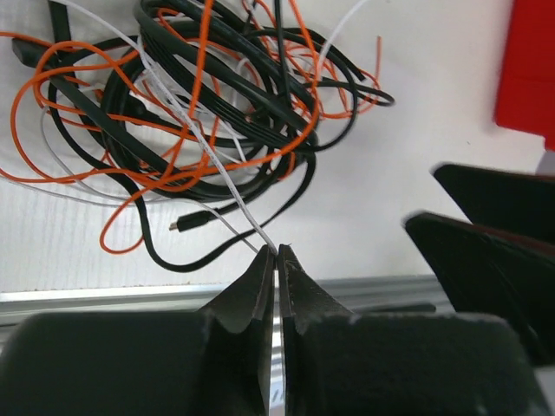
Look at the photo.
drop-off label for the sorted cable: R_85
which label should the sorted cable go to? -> R_85
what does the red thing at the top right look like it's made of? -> Plastic, by the look of it
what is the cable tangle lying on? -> A white surface
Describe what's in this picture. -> A gripper's dark fingertips are at a white strand from a tangled pile of black, orange and white cables on a white surface, with a red object at the top right.
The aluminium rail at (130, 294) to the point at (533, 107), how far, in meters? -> 0.445 m
